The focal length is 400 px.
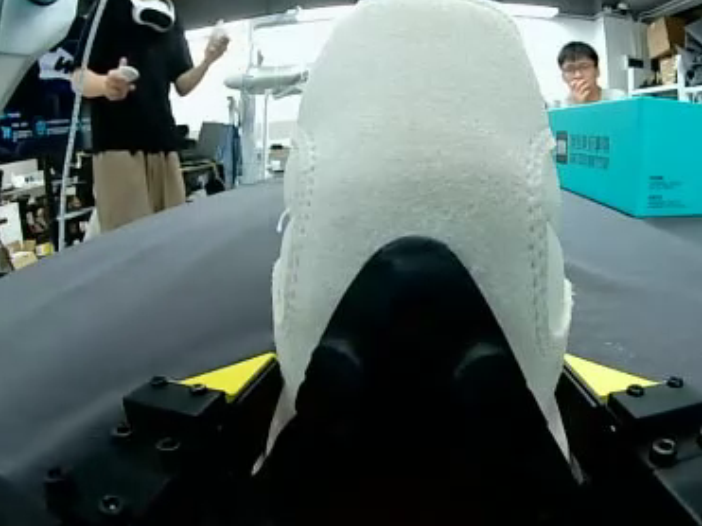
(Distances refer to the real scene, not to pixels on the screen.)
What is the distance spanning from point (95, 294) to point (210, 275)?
0.094m

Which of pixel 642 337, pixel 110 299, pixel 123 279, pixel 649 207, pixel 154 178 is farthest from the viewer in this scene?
pixel 154 178

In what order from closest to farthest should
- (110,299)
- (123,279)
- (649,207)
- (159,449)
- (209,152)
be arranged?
(159,449) < (110,299) < (123,279) < (649,207) < (209,152)

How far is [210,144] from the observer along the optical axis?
89.86 inches

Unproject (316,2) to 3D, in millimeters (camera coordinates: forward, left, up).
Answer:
(4296, 565, 3272)

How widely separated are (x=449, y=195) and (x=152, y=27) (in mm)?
1473

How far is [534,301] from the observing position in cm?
7.7

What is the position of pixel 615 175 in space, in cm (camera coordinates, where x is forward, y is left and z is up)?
(39.7, -32.0, 10.2)

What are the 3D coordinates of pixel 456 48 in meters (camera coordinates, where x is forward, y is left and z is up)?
(0.073, -0.021, 0.046)

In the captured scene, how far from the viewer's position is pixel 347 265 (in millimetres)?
79

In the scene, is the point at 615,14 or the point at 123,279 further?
the point at 615,14

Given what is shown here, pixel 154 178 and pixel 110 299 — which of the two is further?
pixel 154 178

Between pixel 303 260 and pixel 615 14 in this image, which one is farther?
pixel 615 14

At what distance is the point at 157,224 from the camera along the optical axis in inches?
19.44

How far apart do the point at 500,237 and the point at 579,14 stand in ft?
18.223

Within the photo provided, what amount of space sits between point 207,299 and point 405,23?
0.208 metres

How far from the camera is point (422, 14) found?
0.247 feet

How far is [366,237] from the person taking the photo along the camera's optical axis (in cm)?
7.7

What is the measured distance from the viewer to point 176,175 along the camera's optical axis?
1.393 m

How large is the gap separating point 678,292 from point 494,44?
208 mm

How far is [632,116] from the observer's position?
33.7 centimetres

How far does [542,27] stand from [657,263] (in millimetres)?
5215

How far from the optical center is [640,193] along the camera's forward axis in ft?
1.137
